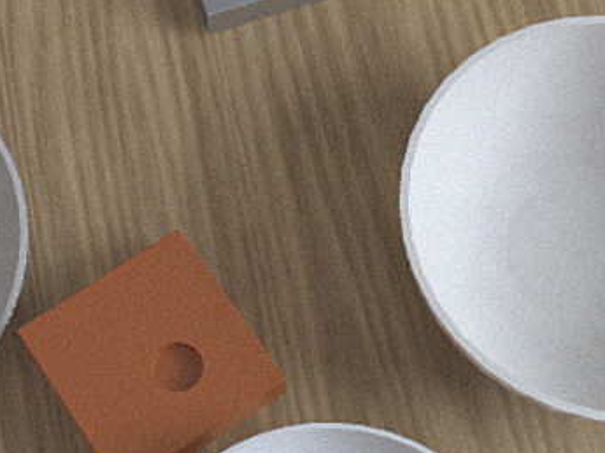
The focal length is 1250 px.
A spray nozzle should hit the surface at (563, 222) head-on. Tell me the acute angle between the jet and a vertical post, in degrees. ~0°
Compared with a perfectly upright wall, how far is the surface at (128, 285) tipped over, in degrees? ~90°
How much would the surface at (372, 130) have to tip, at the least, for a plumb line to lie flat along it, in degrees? ~90°
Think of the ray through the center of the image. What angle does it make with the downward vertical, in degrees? ~21°
